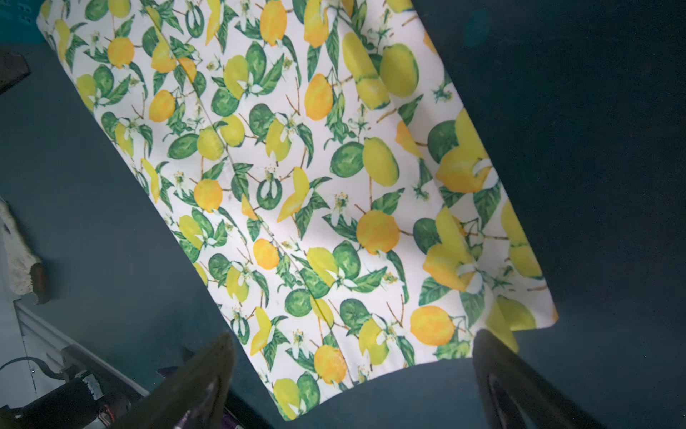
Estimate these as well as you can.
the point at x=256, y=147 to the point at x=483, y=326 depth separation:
5.0 cm
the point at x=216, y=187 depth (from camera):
17.7 cm
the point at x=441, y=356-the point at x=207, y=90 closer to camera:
the point at x=441, y=356
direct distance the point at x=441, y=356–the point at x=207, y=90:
22.3 cm
